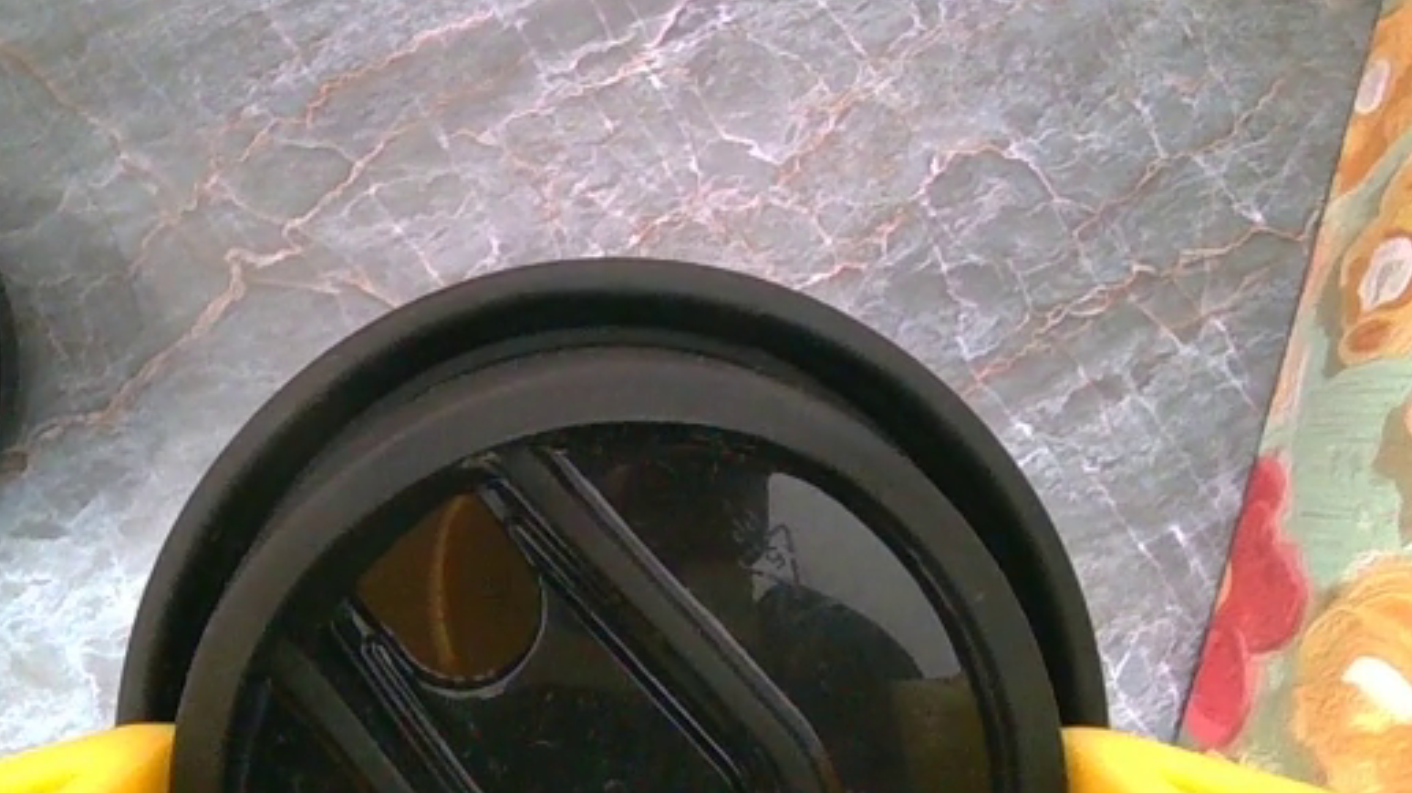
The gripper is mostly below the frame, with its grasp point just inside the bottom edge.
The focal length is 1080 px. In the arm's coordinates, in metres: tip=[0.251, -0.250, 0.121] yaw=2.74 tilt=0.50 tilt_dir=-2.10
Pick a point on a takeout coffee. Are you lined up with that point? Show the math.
Takeout coffee: at (614, 709)
Spot straight below the gripper: (612, 778)
Error right in the image ≈ 0.000 m
Error up in the image ≈ 0.005 m
Image right, in the arm's axes = (cos(yaw), sin(yaw)) = (cos(2.74), sin(2.74)) = (-0.920, 0.391)
Image up, in the arm's axes = (-sin(yaw), cos(yaw)) = (-0.391, -0.920)
Move = error right * image right + error up * image up = 0.000 * (-0.920, 0.391) + 0.005 * (-0.391, -0.920) = (-0.002, -0.005) m
Target = tip + move = (0.251, -0.250) + (-0.002, -0.005) = (0.249, -0.255) m
Length of the move = sqrt((-0.002)^2 + (-0.005)^2) = 0.005 m
Lined up (within 0.02 m)? 0.005 < 0.02, so yes
